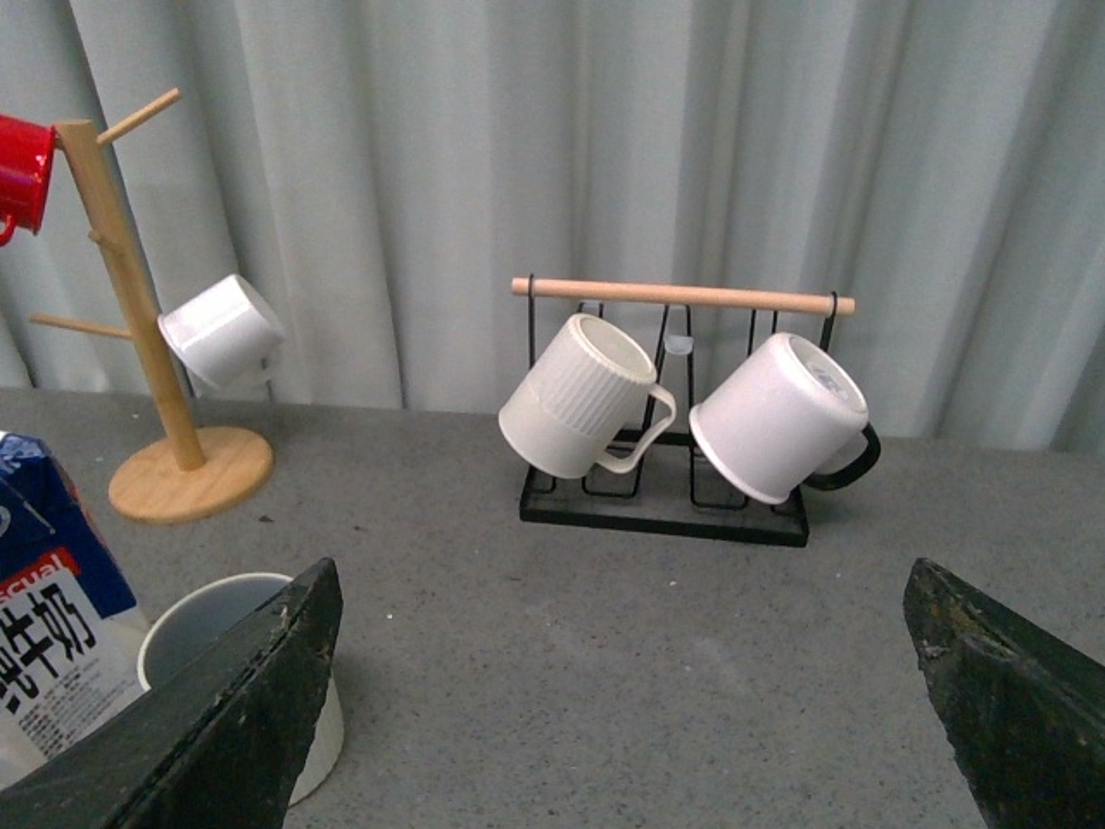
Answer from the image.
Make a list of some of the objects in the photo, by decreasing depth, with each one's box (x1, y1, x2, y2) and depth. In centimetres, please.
- wooden mug tree: [31, 90, 273, 523], 58.8 cm
- black metal dish rack: [520, 278, 837, 547], 57.9 cm
- white mug: [159, 275, 287, 389], 51.9 cm
- white mug: [499, 313, 677, 478], 46.0 cm
- white mug: [689, 333, 881, 504], 45.0 cm
- red mug: [0, 114, 55, 247], 41.5 cm
- white mug: [138, 573, 344, 805], 35.2 cm
- blue and white carton: [0, 432, 148, 789], 30.3 cm

